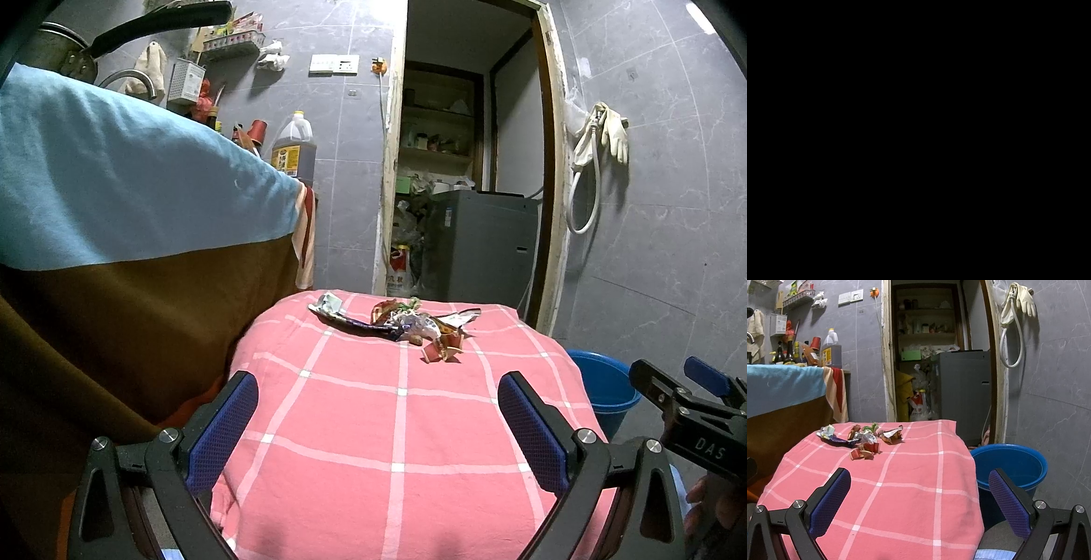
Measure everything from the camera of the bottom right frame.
As the crow flies, the surface at (935, 353) to the surface at (873, 417) is 1419 millimetres.
In this image, the surface at (831, 310) is behind the surface at (836, 442) by roughly 348 millimetres.
Comparing the surface at (873, 417) and the surface at (1053, 404), the more distant object is the surface at (873, 417).
